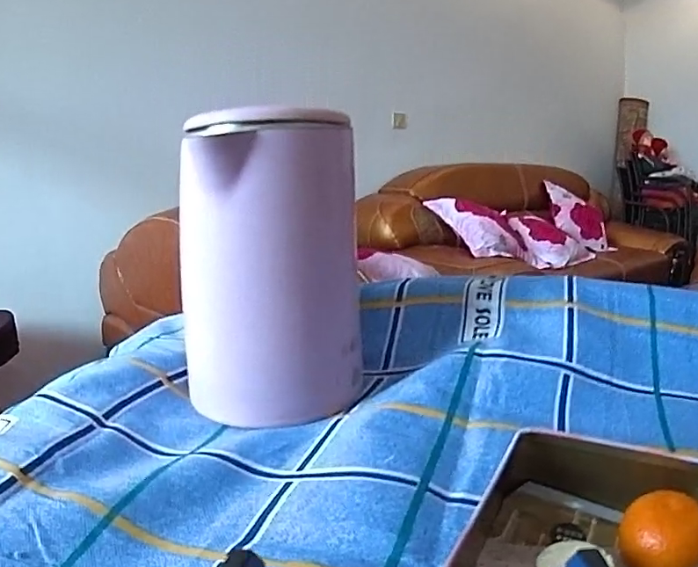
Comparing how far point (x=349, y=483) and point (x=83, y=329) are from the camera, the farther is point (x=83, y=329).
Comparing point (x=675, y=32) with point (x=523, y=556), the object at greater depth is point (x=675, y=32).
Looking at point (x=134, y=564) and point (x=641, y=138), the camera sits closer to point (x=134, y=564).
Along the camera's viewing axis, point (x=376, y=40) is two hundred sixty-five centimetres out.
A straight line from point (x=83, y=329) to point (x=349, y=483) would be two hundred five centimetres long.
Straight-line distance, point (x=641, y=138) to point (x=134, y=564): four hundred forty-three centimetres.
